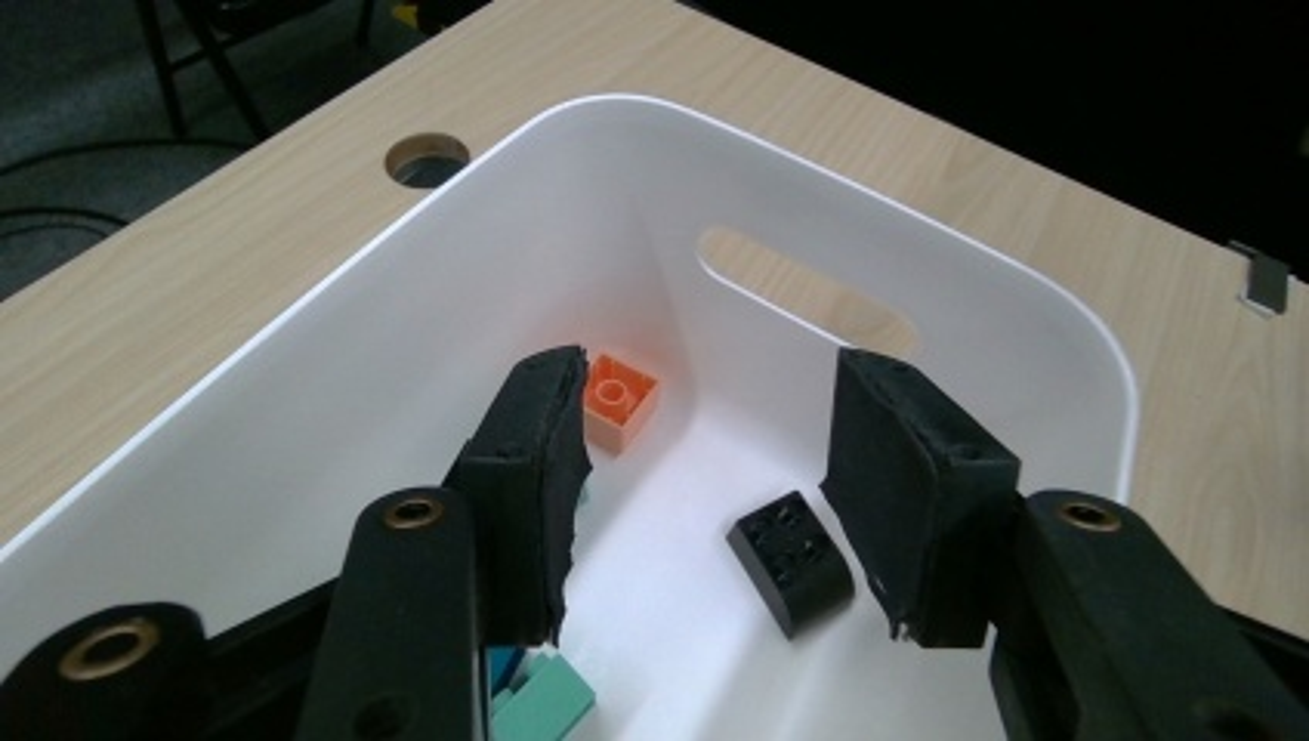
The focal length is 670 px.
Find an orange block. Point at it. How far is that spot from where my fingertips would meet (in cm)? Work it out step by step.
Where the fingertips would meet: pixel (711, 414), depth ≈ 11.4 cm
Orange block: pixel (618, 393), depth ≈ 29.3 cm
Ahead = object depth - fingertip depth = 29.3 - 11.4 = 17.9 cm
Right of the fingertips ≈ -2.5 cm
Down from the fingertips ≈ 0.3 cm
Distance = √(ahead² + right² + down²) = √(17.9² + (-2.5)² + 0.3²) = 18.1 cm
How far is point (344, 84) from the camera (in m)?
1.45
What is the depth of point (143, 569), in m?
0.15
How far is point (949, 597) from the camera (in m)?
0.08
